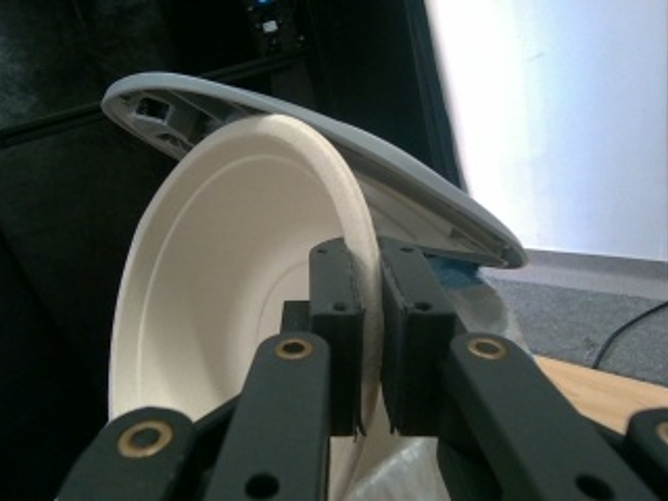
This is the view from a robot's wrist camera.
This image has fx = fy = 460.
Depth ordering question: pixel 46,272 in front of pixel 372,380 relative to the camera? True or false?
False
Pixel 512,46 is less than 240 cm from camera, true? True or false?
True
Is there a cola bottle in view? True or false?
False
